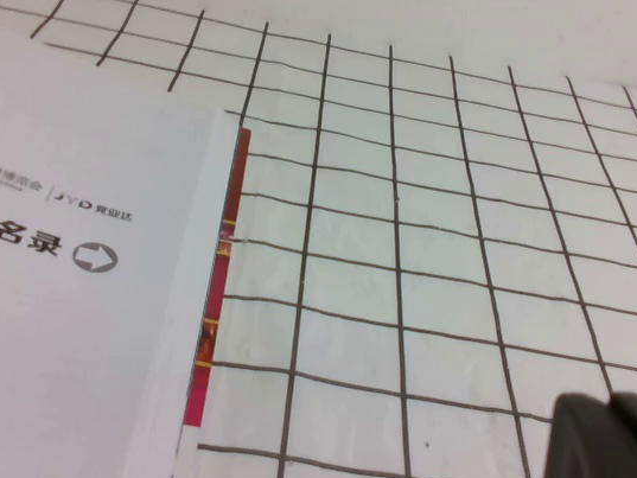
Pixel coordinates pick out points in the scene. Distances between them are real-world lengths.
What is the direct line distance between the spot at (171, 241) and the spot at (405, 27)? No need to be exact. 12 inches
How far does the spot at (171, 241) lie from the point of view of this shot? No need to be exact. 13 inches
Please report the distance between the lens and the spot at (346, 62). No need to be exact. 21 inches
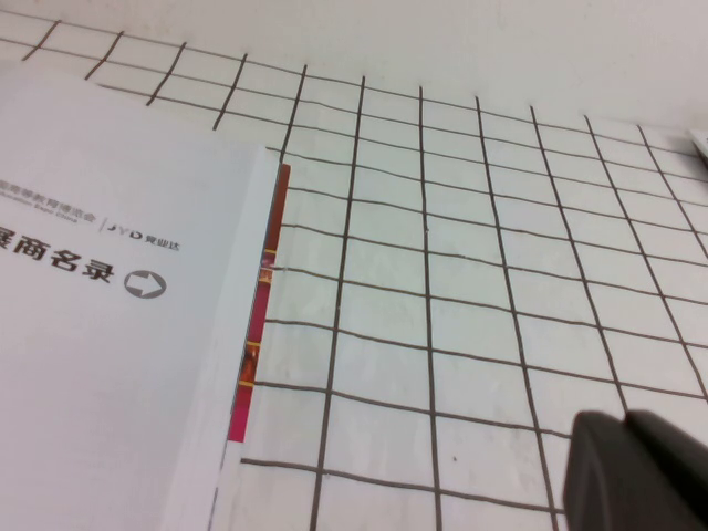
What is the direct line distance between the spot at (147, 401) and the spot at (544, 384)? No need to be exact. 7 inches
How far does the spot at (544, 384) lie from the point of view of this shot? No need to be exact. 13 inches
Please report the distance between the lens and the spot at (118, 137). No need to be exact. 16 inches
